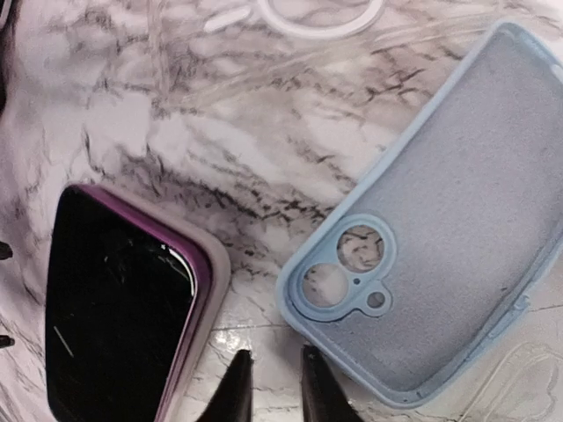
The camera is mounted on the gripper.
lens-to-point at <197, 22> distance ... 116mm
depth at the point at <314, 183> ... 106mm
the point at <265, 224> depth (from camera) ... 108mm
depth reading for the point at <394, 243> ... 98mm
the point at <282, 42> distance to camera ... 109mm
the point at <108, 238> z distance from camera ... 96mm
